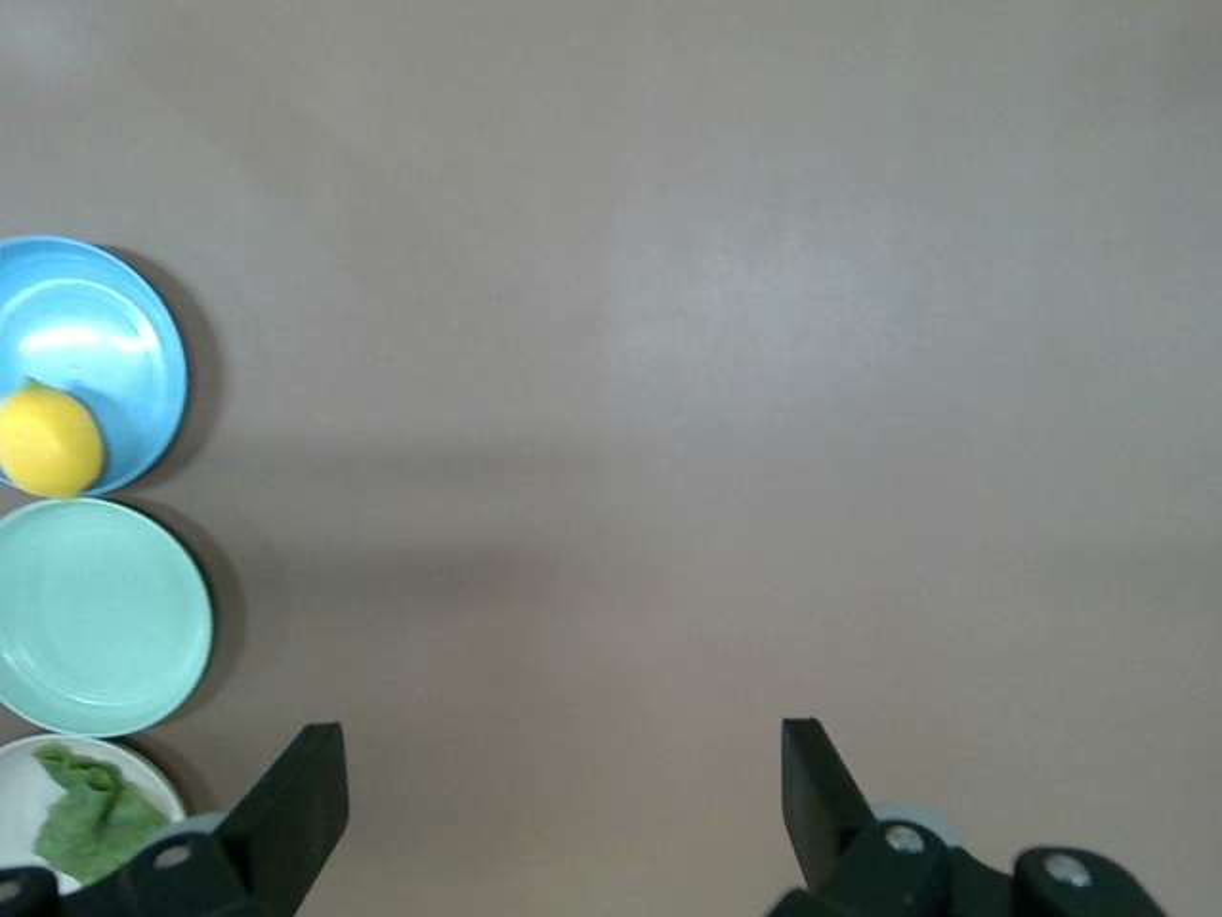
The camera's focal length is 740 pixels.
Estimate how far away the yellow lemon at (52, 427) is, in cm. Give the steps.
Physical size ≈ 8.0 cm
Edge pixels: (52, 388), (52, 495)
Size in pixels = 495 − 388 = 107 px
Distance from the camera = focal length × physical size / size in pixels = 740 × 8.0 / 107 = 55.3 cm
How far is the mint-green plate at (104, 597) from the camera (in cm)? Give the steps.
Physical size ≈ 19.4 cm
Edge pixels: (105, 501), (105, 736)
Size in pixels = 736 − 501 = 235 px
Distance from the camera = focal length × physical size / size in pixels = 740 × 19.4 / 235 = 61.1 cm
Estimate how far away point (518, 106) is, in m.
0.559
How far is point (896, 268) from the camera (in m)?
0.574
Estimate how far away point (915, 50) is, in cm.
55.3
